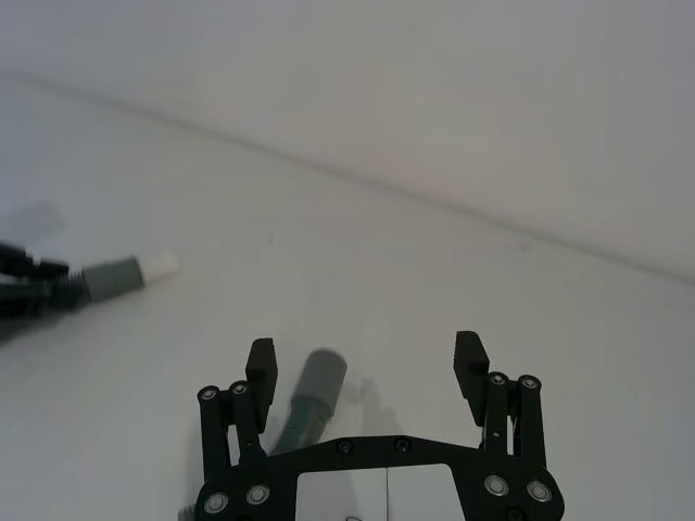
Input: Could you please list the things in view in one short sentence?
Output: A black gripper, a dark green tube-like object with a grey end, and another with a grey band and white tip held by something black are in view on a white surface.
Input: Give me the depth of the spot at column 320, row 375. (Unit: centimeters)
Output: About 26.8 centimetres from the camera.
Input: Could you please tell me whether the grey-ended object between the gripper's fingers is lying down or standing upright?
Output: Lying down
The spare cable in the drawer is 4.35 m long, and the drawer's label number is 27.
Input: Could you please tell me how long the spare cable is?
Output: The spare cable is 4.35 m long.
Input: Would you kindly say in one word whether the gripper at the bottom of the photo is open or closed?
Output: Open
